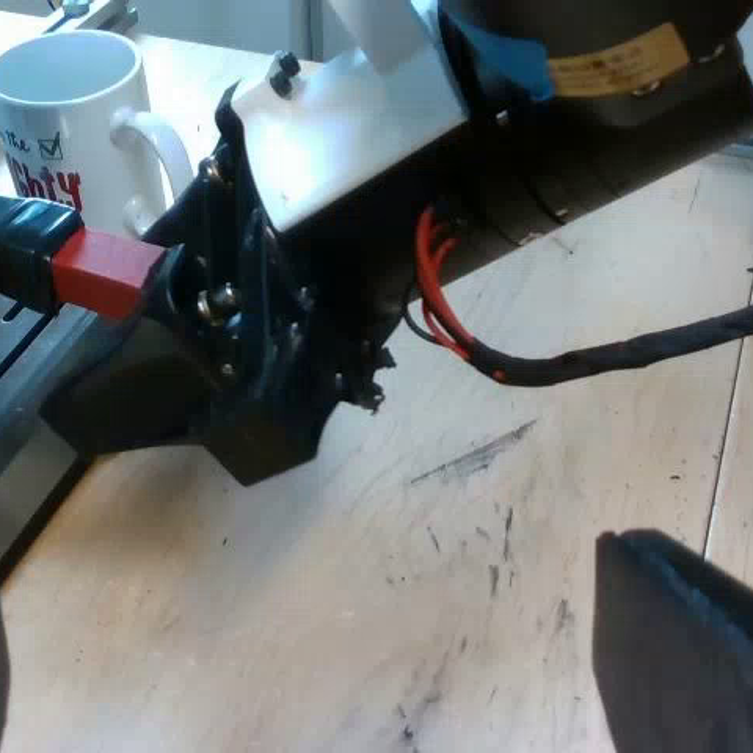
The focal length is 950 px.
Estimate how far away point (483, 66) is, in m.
0.197
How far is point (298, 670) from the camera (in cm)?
34.7
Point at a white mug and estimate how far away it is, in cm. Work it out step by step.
Pixel: (80, 134)
Opposite edges: (11, 171), (148, 108)
Span in pixels = √((148 - 11)² + (171 - 108)²) = 151 px
Real span ≈ 7.9 cm
Depth = focal length × real span / span in pixels = 950 × 7.9 / 151 = 49.7 cm
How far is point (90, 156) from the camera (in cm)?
48.0
